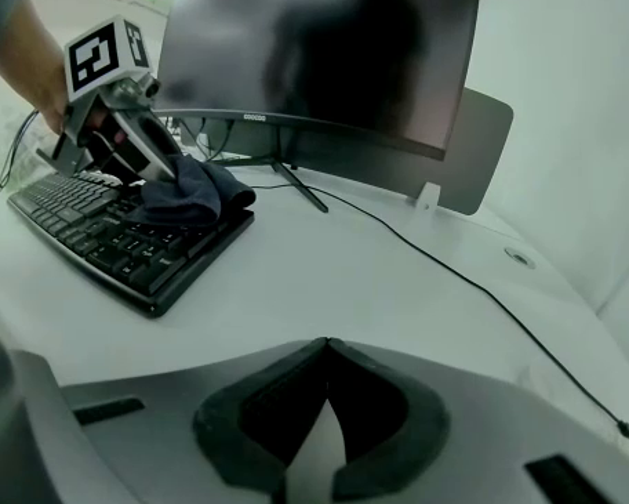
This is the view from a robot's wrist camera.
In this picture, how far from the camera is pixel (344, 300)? 15.2 centimeters
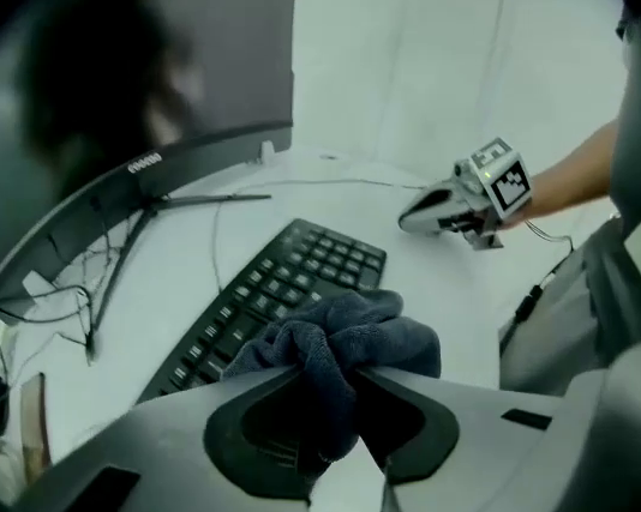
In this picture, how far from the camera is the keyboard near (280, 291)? 16.1 centimeters
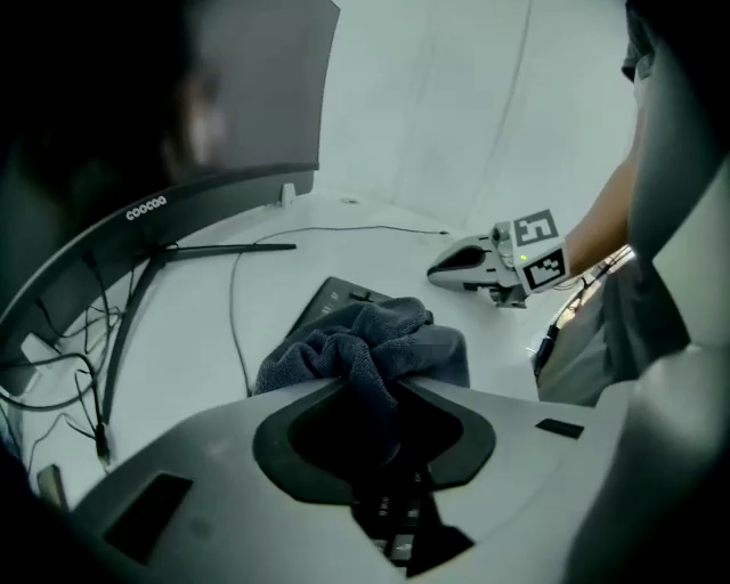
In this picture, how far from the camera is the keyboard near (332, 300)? 17.7 centimeters
